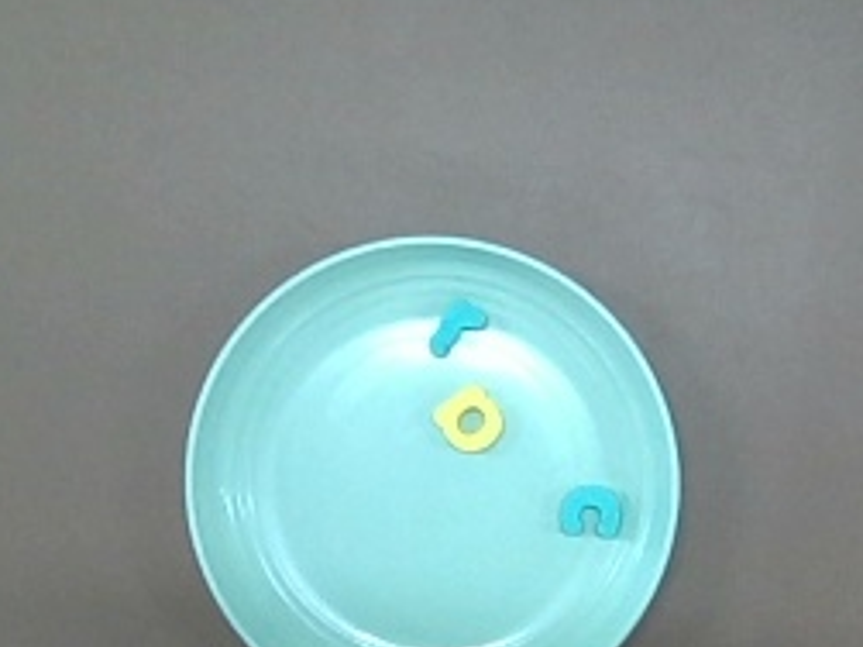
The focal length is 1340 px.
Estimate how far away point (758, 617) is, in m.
0.568
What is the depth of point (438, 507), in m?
0.558
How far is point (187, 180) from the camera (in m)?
0.548
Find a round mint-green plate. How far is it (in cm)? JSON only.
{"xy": [417, 569], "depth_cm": 56.0}
